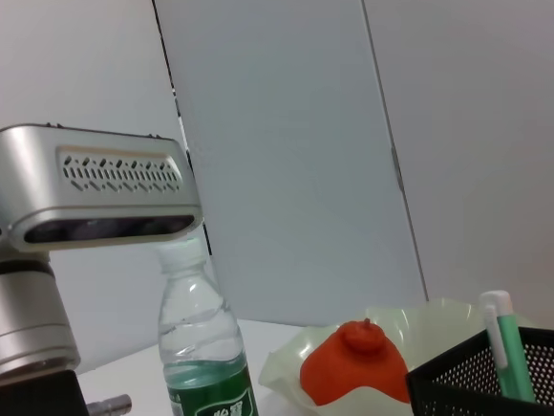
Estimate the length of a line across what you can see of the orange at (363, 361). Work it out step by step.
Actual size ≈ 8.5 cm
Opposite edges: (301, 363), (404, 361)
Size in pixels = √((404 − 301)² + (363 − 361)²) = 103 px
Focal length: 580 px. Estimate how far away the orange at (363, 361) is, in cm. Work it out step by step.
Distance from the camera = focal length × actual size ÷ size in pixels = 580 × 8.5 ÷ 103 = 47.9 cm
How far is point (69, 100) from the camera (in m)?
0.848
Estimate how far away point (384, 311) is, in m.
0.574
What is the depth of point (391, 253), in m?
0.655
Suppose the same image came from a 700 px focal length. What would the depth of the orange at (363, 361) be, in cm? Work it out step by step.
Distance from the camera = focal length × actual size ÷ size in pixels = 700 × 8.5 ÷ 103 = 57.8 cm
